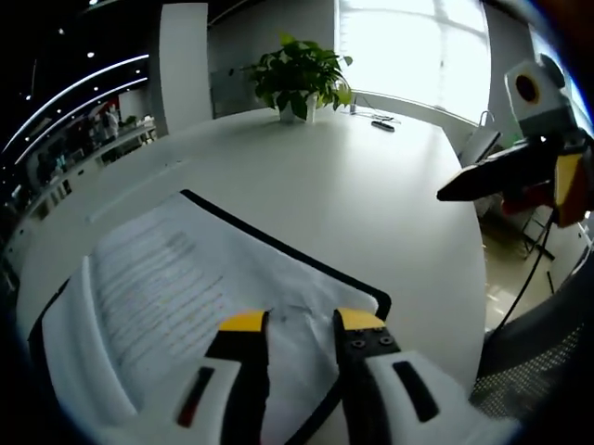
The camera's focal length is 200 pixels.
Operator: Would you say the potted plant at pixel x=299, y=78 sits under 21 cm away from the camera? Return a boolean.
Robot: false
